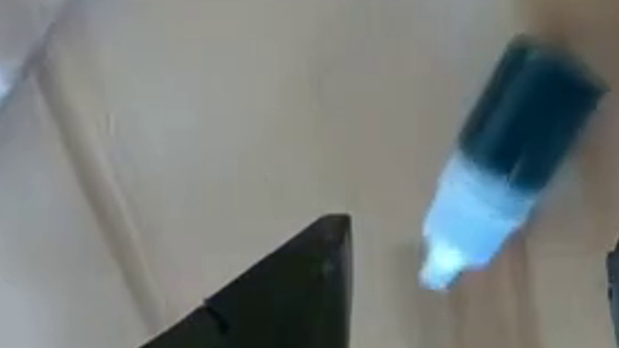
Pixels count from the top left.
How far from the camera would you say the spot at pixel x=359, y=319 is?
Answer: Depth: 17.1 centimetres.
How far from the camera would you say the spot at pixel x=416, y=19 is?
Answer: Depth: 15.2 centimetres.
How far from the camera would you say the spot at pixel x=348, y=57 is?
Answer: Depth: 15.9 centimetres.
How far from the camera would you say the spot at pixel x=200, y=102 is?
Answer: Depth: 17.3 centimetres.
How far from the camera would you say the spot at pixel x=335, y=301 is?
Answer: Depth: 8.8 centimetres.
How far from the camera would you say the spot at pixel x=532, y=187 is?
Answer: Depth: 13.9 centimetres.
